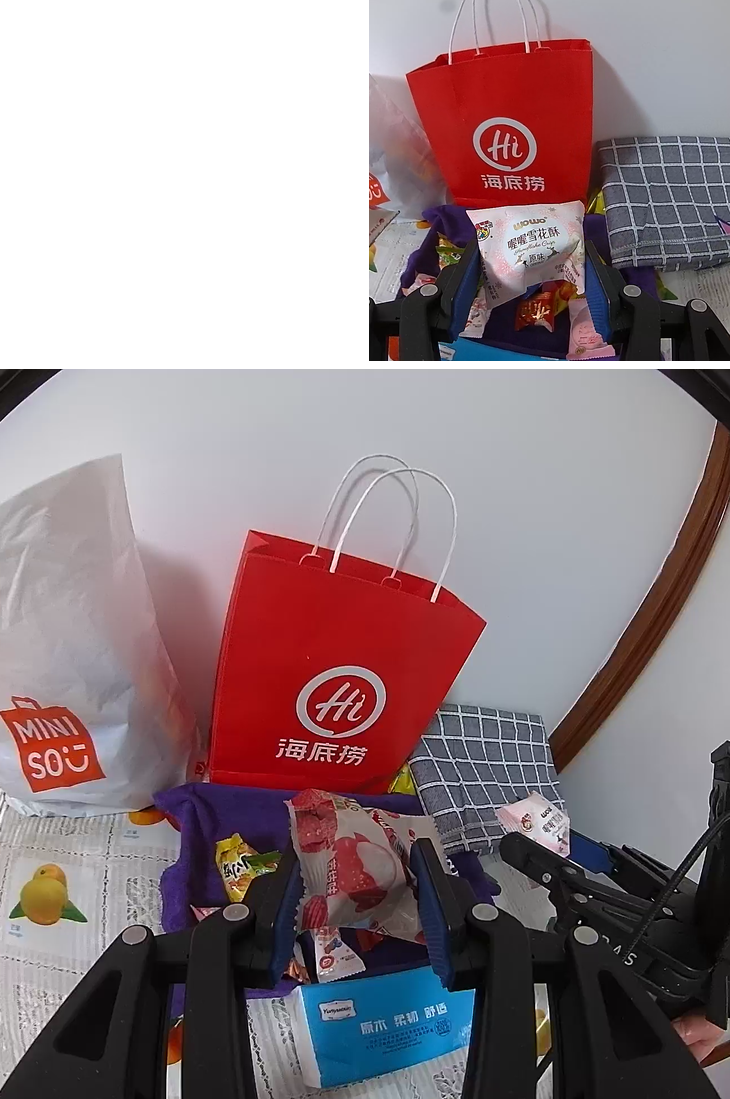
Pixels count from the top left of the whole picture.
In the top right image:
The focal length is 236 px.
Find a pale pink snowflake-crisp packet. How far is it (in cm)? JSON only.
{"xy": [530, 250], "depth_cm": 10.2}
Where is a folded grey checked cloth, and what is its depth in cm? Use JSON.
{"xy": [678, 193], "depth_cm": 32.6}
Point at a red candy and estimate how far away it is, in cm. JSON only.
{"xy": [536, 313], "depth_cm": 24.2}
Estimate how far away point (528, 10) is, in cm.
26.5
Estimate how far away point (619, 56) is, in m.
0.297
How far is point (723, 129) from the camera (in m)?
0.335
